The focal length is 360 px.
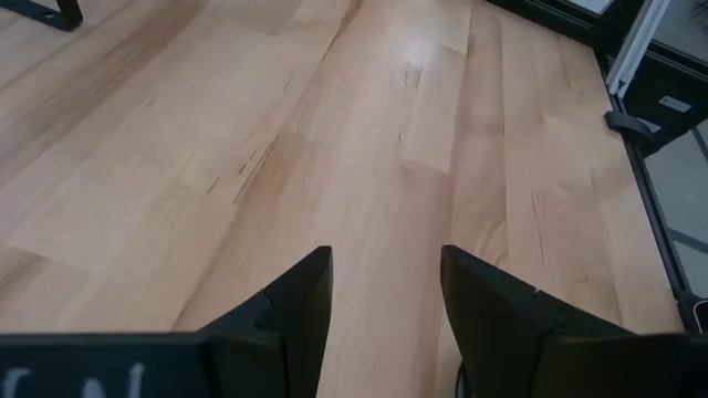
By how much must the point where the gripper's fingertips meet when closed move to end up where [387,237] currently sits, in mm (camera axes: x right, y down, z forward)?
(10, 4, 128)

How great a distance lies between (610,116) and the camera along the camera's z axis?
0.405 m

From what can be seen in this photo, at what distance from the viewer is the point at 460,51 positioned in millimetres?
403

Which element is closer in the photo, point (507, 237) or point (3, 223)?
point (3, 223)

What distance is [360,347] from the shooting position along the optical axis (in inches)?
7.62

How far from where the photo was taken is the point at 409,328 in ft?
0.680

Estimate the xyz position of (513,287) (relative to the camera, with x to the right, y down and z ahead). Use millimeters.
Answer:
(33, 18, 75)

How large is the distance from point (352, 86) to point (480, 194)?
5.62 inches

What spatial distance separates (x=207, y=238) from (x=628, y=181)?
0.390m

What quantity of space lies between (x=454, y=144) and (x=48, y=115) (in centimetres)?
28.9

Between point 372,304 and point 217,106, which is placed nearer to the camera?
point 372,304

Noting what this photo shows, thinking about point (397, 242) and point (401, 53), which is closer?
point (397, 242)

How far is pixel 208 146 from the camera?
238 mm

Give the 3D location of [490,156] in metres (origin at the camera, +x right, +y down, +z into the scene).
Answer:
(0.118, -0.041, 0.315)

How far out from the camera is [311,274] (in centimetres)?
8.4

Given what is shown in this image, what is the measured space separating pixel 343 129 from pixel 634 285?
0.849 feet

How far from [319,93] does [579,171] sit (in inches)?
10.06

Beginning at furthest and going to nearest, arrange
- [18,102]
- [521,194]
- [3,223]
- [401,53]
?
[401,53]
[521,194]
[18,102]
[3,223]

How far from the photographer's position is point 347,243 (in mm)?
227

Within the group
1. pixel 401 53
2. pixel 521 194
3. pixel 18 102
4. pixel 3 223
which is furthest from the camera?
pixel 401 53

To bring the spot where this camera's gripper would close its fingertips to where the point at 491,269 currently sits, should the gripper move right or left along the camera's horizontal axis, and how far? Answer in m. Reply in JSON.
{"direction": "right", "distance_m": 0.022}

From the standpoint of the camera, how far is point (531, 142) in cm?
34.4

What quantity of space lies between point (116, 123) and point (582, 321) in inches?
10.43

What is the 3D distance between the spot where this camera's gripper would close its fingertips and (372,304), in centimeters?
10.7

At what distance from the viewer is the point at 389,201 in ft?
0.836

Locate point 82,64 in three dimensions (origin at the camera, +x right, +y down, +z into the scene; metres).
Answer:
(-0.190, -0.096, 0.246)

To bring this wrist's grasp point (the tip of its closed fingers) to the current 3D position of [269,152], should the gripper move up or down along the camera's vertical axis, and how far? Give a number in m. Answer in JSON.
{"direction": "up", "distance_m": 0.054}
